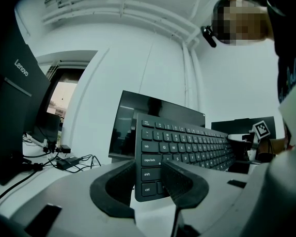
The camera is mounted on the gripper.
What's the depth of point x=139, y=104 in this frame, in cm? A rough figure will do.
about 42 cm
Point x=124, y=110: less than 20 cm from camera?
no
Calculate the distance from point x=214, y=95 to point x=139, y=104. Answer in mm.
about 1118 mm
